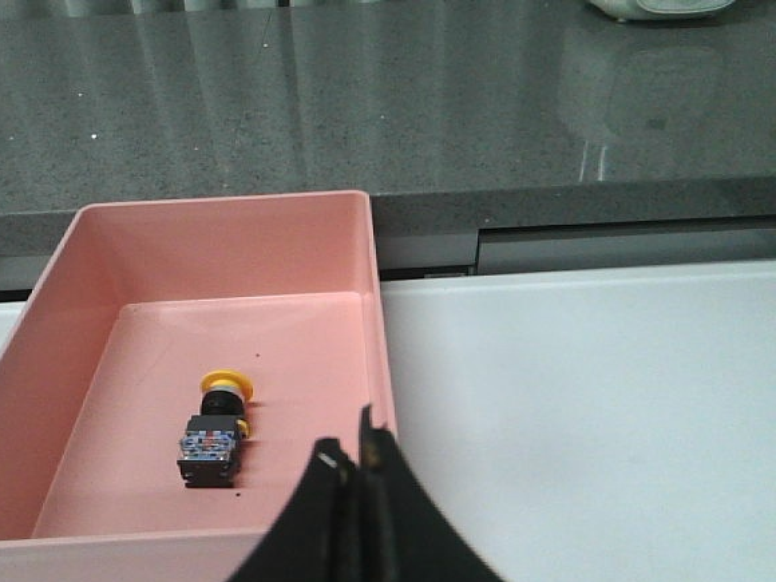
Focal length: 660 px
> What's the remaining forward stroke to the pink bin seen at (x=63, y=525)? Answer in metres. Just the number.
0.247
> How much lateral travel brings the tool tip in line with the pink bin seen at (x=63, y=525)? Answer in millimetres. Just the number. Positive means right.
-183
